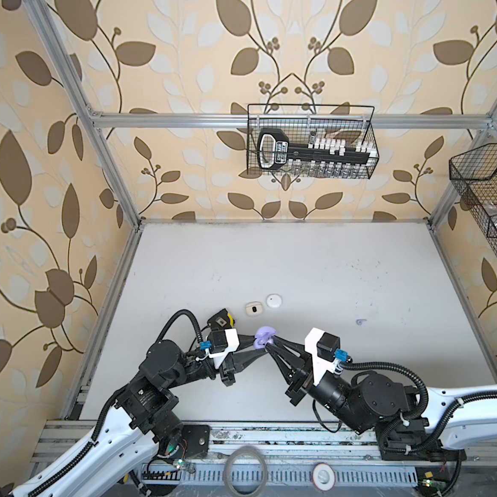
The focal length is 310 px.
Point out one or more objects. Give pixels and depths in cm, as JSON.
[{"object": "white earbud charging case", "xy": [274, 300], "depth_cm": 98.4}, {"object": "grey tape roll", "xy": [247, 450], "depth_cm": 69.8}]
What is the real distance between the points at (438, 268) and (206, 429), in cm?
90.0
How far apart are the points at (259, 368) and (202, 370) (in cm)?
11.2
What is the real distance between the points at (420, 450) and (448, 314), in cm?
46.0
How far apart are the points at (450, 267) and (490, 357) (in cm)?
33.4
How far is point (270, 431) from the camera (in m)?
0.78
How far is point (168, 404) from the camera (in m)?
0.55
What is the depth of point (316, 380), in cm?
50.1
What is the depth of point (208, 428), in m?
0.77
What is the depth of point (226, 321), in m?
0.92
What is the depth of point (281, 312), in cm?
97.9
